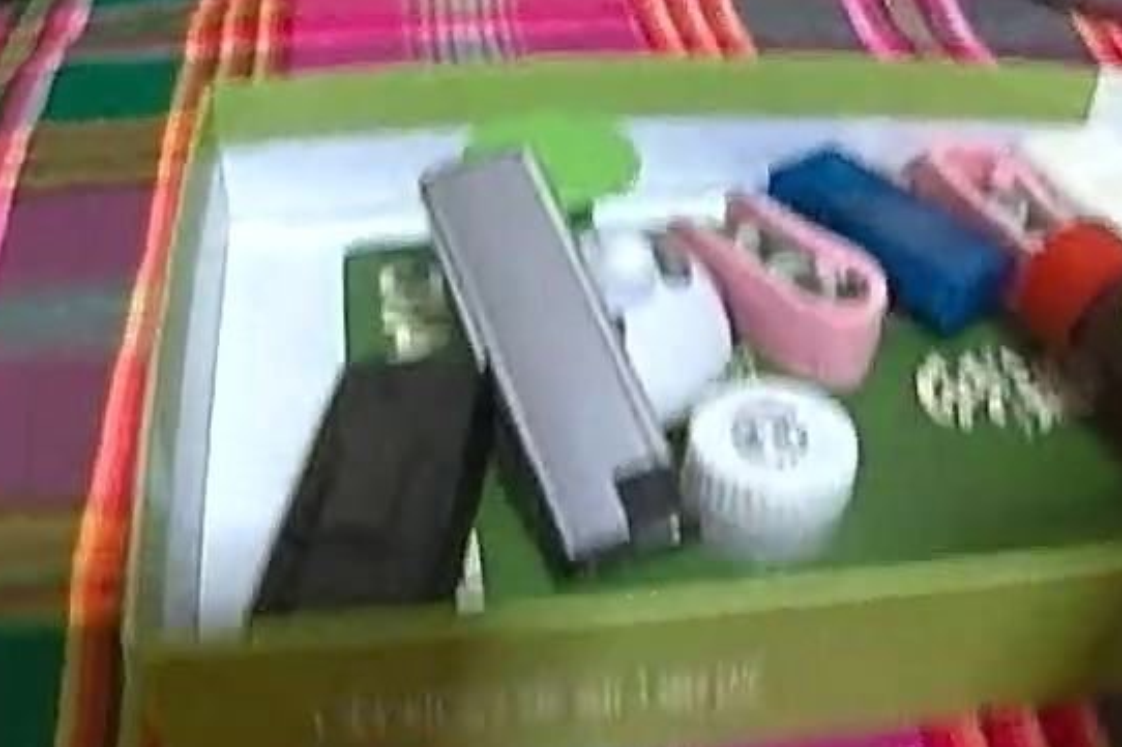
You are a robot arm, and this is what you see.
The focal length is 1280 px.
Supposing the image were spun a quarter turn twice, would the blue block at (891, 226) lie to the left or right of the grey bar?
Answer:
left
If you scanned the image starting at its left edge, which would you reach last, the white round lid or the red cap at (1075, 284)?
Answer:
the red cap
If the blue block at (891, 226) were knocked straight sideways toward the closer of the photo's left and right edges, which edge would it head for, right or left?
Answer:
right
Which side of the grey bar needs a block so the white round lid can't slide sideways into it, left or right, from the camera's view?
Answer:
right
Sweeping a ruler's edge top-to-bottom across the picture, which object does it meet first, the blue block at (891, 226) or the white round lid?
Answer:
the blue block
